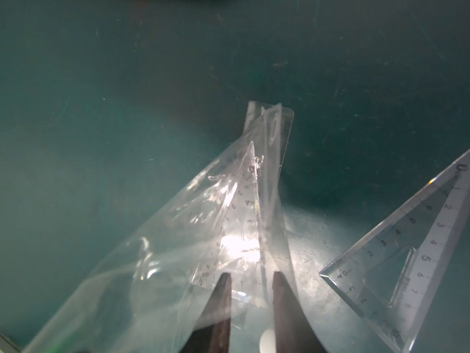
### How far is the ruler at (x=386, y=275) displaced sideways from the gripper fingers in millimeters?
86mm to the right

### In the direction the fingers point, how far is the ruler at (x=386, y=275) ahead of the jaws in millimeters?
around 21mm

